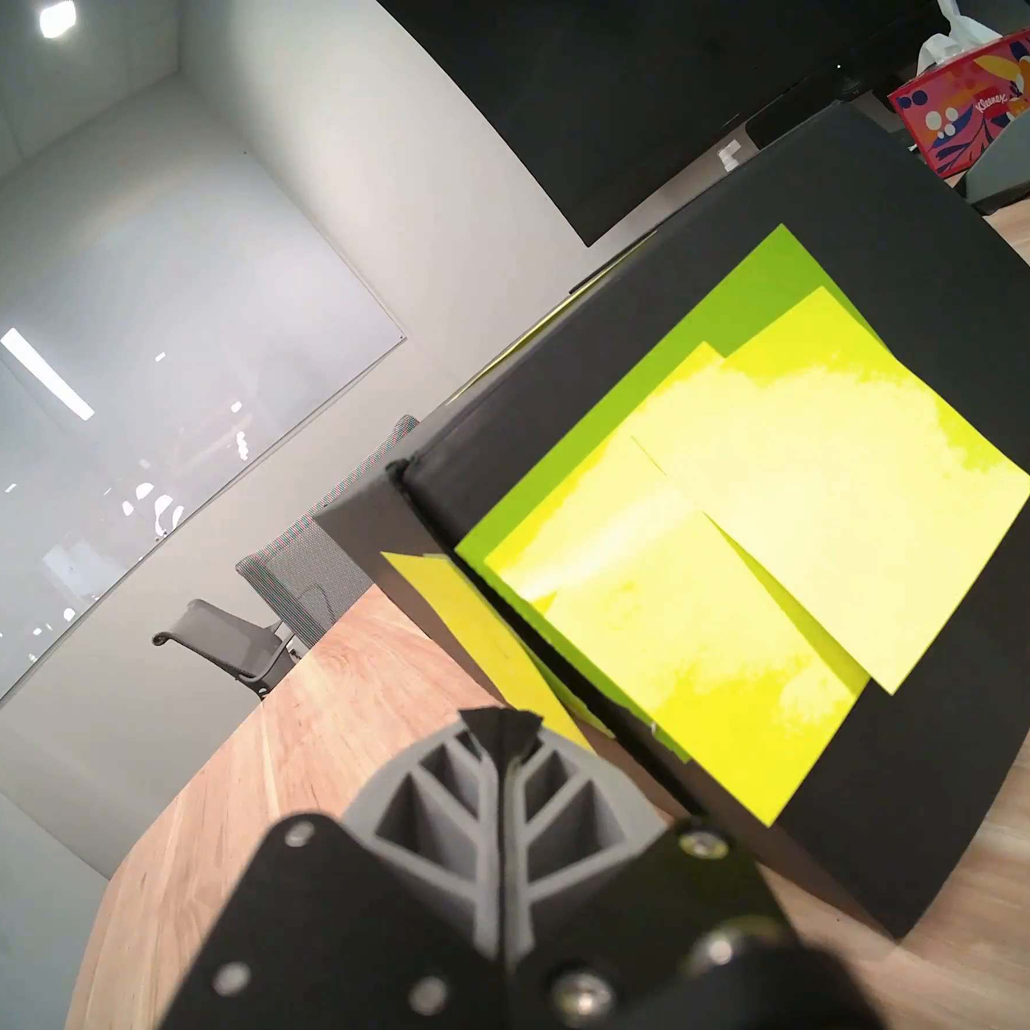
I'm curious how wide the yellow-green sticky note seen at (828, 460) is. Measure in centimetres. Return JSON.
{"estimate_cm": 7.5}
